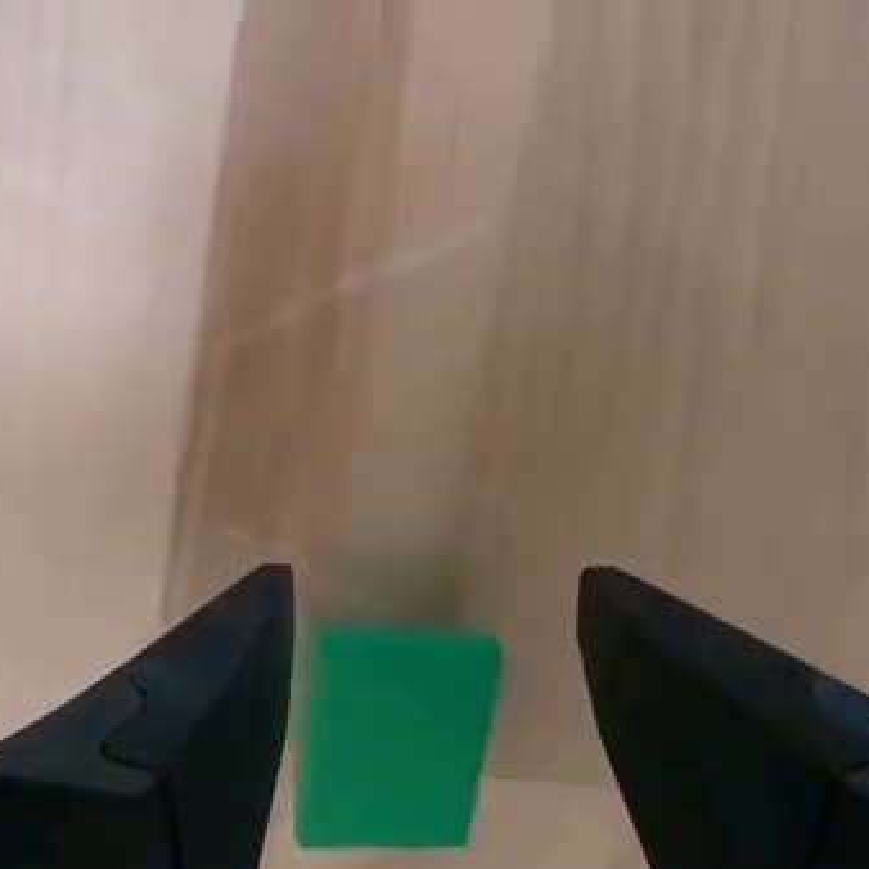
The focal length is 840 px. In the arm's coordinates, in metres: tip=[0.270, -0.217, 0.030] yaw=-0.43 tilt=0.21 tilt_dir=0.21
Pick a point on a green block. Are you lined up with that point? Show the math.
Green block: at (399, 680)
Where the gripper would land: (385, 539)
Offset right in the image ≈ 0.000 m
Offset up in the image ≈ -0.019 m
Image right, in the arm's axes = (cos(yaw), sin(yaw)) = (cos(-0.43), sin(-0.43)) = (0.909, -0.417)
Image up, in the arm's axes = (-sin(yaw), cos(yaw)) = (0.417, 0.909)
Move = offset right × image right + offset up × image up = 0.000 × (0.909, -0.417) + (-0.019) × (0.417, 0.909) = (-0.008, -0.017) m
Target = tip + move = (0.270, -0.217) + (-0.008, -0.017) = (0.262, -0.234) m
Distance to move = √((-0.008)² + (-0.017)²) = 0.019 m
Lined up (within 0.02 m)? 0.019 < 0.02, so yes
